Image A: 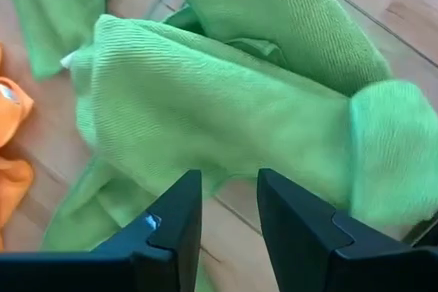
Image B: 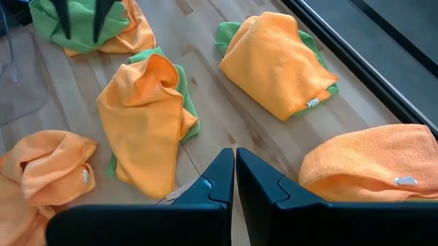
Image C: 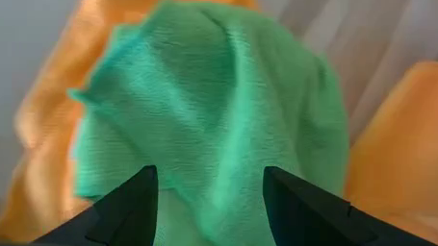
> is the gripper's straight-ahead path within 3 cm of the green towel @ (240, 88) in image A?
Yep
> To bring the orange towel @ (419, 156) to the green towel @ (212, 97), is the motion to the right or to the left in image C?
Left
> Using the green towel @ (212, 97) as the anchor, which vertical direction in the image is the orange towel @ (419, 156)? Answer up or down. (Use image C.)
Down
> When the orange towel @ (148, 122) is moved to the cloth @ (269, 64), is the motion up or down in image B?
Up
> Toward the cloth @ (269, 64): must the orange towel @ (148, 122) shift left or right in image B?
Right
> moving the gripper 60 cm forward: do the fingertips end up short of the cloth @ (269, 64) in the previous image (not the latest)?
Nope
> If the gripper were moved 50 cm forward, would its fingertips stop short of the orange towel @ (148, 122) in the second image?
Nope
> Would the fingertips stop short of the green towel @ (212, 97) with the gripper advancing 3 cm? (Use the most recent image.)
Yep
